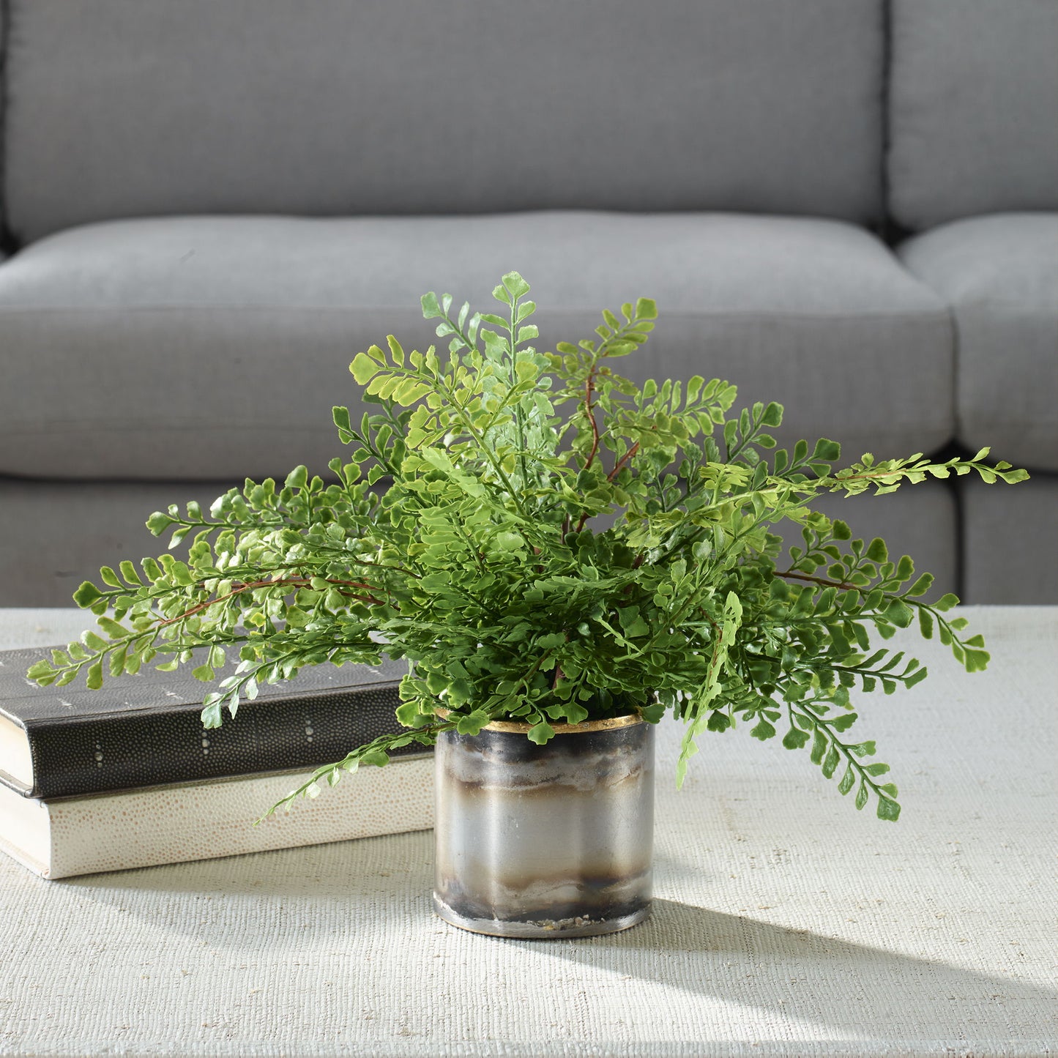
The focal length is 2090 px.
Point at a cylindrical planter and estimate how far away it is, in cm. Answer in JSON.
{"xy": [546, 829], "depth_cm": 111.5}
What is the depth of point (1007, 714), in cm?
152.3
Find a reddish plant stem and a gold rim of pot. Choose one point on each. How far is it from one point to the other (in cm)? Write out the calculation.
Reddish plant stem: at (273, 583), depth ≈ 110.7 cm
Gold rim of pot: at (559, 725), depth ≈ 110.7 cm
Difference across the image ≈ 16.9 cm
Depth difference = 110.7 - 110.7 = 0.0 cm
Distance = √(difference across the image² + depth difference²) = √(16.9² + 0.0²) = 16.9 cm
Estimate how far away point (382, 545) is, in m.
1.12
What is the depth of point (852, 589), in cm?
109.9
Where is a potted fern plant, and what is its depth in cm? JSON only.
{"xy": [547, 598], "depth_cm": 108.2}
